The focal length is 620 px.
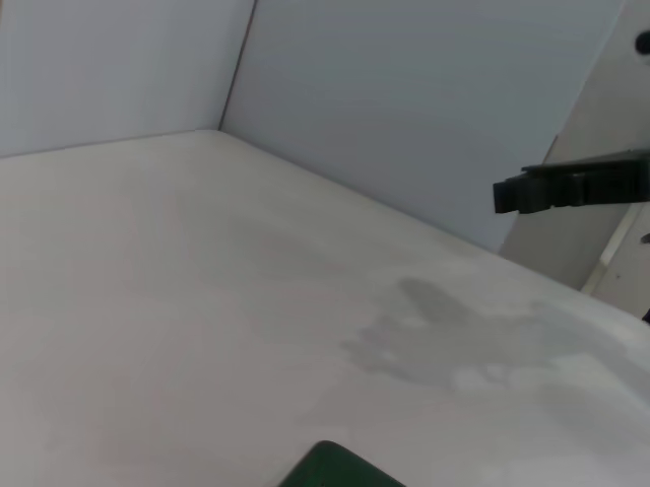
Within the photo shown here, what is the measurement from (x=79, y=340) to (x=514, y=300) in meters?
0.429

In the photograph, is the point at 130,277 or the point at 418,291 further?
the point at 418,291

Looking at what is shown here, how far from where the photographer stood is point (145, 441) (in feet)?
0.888

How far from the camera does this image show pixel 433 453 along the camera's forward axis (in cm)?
33.8

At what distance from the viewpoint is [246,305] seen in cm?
41.1

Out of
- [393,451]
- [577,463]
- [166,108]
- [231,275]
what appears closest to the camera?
[393,451]

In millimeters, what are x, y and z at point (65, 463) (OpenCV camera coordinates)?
(-99, 86, 246)

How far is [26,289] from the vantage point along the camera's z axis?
1.118ft

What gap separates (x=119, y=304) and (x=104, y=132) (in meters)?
0.274

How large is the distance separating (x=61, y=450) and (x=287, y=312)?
0.193m

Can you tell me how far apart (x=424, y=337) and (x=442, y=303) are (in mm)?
79

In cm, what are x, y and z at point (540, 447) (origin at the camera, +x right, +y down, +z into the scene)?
(13.6, 12.4, 38.2)

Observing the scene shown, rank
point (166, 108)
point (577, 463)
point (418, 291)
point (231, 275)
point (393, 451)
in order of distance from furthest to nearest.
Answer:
point (166, 108)
point (418, 291)
point (231, 275)
point (577, 463)
point (393, 451)

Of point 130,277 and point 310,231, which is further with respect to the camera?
point 310,231

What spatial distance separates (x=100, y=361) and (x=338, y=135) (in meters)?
0.491

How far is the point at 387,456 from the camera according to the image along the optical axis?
321mm

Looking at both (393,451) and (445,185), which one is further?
(445,185)

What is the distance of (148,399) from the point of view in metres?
0.296

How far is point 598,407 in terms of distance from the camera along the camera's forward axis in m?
0.462

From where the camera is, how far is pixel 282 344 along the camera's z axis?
0.382 meters

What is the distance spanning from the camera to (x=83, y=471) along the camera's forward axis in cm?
24.6

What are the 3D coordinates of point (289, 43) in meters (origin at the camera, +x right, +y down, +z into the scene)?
(-0.033, -0.238, 0.726)

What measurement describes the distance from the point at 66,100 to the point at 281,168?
0.276 metres
